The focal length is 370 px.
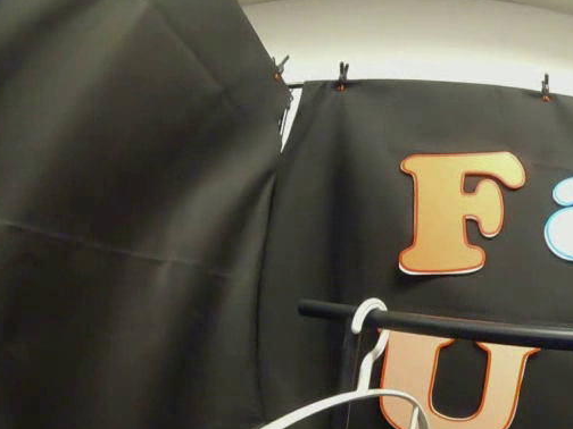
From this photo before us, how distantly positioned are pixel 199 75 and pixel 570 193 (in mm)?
824

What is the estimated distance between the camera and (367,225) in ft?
2.611

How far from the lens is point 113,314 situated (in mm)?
499

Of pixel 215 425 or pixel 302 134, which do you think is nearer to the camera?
pixel 215 425

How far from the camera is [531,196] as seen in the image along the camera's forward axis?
649 mm

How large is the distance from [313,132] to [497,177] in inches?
19.80

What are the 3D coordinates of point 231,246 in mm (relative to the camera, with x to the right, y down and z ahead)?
(-120, 74, 774)

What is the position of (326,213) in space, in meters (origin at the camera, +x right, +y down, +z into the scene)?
(0.096, -0.001, 0.874)

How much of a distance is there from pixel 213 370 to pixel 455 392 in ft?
1.618

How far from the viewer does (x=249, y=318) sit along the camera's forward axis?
758 mm

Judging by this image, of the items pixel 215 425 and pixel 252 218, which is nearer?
pixel 215 425

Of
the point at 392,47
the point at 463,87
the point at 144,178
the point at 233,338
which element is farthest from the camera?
the point at 392,47

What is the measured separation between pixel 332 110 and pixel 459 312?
2.278ft

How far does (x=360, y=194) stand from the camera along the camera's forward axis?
2.738 feet

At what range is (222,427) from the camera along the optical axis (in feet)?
2.132

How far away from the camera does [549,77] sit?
0.756 meters

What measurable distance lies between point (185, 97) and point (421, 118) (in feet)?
1.870

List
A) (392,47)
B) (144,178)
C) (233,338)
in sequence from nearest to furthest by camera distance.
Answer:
(144,178) → (233,338) → (392,47)

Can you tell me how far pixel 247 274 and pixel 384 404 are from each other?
1.419ft

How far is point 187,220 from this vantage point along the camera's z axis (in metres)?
0.673

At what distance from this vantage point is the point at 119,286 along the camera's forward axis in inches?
20.52

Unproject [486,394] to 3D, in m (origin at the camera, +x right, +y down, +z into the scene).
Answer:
(0.360, 0.394, 0.535)

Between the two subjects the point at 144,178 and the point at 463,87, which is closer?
the point at 144,178
